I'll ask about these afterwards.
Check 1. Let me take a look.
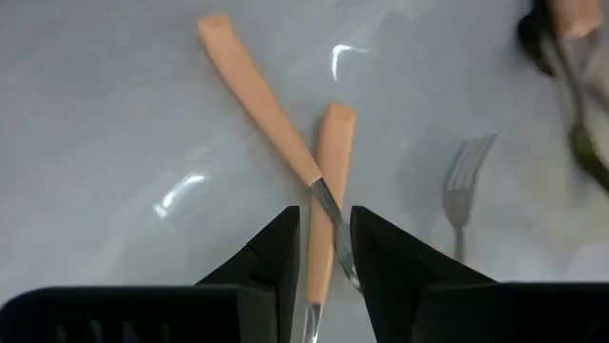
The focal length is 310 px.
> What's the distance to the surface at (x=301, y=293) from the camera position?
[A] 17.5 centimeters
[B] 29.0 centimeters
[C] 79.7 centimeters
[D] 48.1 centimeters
A
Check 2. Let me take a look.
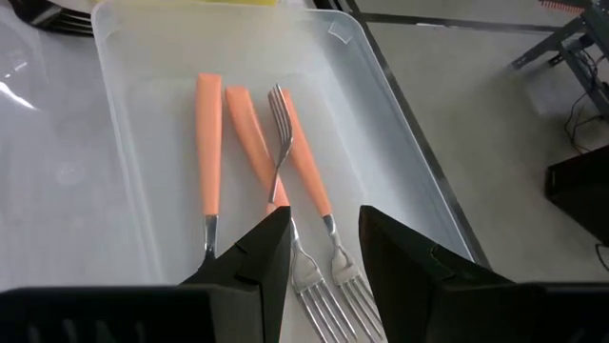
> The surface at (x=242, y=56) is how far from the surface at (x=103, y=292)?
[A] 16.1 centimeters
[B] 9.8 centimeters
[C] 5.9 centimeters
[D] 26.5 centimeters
D
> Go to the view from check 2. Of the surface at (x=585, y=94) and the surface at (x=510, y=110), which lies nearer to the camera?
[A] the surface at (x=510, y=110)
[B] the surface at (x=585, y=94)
A
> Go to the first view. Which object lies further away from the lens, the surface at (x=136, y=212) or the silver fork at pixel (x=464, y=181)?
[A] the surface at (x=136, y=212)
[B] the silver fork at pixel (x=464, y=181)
B
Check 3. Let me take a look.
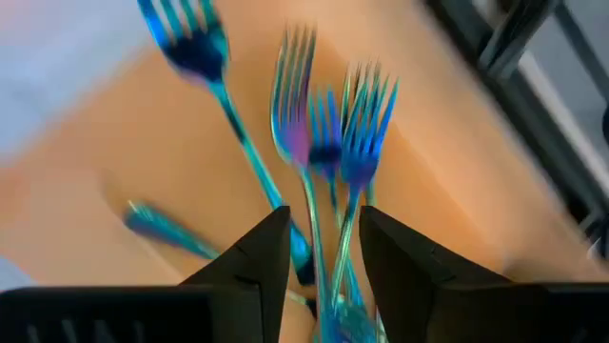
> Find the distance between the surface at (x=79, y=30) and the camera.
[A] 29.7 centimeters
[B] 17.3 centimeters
B
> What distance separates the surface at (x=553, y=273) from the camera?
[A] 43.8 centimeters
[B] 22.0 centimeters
B
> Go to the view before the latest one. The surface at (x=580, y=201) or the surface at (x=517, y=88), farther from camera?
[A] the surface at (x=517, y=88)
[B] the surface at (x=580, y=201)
A
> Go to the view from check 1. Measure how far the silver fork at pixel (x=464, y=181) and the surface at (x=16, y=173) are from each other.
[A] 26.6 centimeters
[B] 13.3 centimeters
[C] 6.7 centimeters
A
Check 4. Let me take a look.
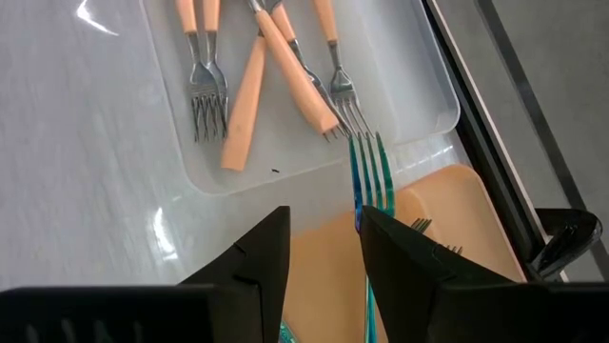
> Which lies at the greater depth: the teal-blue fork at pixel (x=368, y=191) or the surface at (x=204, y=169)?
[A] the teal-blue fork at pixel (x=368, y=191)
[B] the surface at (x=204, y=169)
B
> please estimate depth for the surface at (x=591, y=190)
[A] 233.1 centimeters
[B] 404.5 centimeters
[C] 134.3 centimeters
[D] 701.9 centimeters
C
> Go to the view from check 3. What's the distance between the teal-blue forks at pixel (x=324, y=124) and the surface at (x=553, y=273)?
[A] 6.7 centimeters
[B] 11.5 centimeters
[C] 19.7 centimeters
C
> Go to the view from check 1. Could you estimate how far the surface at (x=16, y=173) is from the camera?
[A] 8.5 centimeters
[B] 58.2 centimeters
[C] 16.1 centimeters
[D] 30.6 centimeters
C
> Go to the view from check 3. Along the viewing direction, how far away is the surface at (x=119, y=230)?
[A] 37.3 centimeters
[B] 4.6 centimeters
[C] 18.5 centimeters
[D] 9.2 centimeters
C
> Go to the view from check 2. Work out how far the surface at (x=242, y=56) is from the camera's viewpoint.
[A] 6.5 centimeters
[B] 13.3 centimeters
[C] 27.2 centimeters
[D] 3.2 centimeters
C
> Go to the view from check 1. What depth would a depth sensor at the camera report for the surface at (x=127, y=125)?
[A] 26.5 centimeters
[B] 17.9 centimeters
B
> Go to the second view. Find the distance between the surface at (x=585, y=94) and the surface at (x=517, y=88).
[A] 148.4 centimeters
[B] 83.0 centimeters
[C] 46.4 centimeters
B
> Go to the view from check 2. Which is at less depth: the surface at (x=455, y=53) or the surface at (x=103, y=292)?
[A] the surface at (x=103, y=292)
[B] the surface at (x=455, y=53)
A
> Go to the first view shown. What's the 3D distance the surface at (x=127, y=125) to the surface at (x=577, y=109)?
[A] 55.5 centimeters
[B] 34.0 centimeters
B
